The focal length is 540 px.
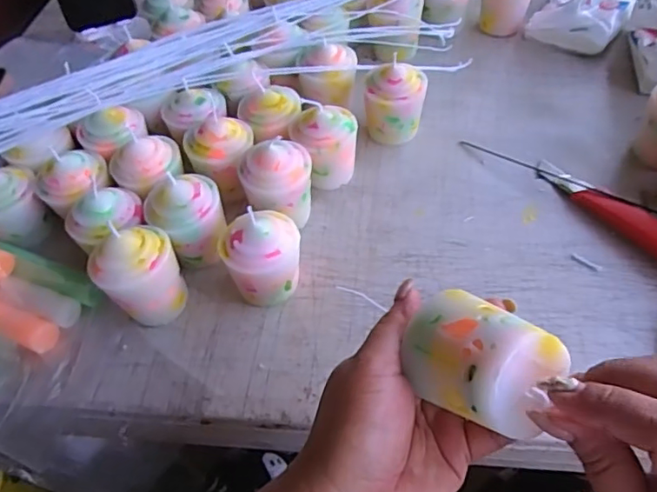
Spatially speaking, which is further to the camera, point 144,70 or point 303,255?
point 144,70

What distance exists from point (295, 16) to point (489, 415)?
436 mm

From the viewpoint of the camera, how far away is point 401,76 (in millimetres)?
482

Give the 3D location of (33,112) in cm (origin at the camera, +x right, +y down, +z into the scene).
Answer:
(-24.7, -11.2, 45.9)

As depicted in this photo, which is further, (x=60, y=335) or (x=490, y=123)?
(x=490, y=123)

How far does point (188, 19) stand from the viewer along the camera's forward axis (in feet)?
1.88

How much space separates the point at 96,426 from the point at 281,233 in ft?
0.62

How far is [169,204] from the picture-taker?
40.4cm

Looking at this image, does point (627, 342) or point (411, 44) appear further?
point (411, 44)

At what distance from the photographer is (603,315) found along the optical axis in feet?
1.29

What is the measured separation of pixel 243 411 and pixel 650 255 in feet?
1.07

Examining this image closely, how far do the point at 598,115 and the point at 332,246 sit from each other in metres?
0.30

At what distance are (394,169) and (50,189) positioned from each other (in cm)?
29.3

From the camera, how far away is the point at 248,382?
38.6 centimetres

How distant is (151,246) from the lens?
1.255 ft

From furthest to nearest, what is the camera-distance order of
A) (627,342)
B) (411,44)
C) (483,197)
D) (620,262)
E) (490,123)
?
(411,44), (490,123), (483,197), (620,262), (627,342)

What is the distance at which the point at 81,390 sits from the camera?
1.279 ft

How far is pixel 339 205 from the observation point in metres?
0.48

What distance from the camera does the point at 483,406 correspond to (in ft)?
0.75

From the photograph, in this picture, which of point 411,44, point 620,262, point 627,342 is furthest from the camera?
point 411,44

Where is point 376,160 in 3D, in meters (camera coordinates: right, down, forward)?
(0.046, -0.082, 0.516)

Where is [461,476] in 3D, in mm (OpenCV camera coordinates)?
(64, 111, 262)

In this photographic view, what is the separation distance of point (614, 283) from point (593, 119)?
0.648ft
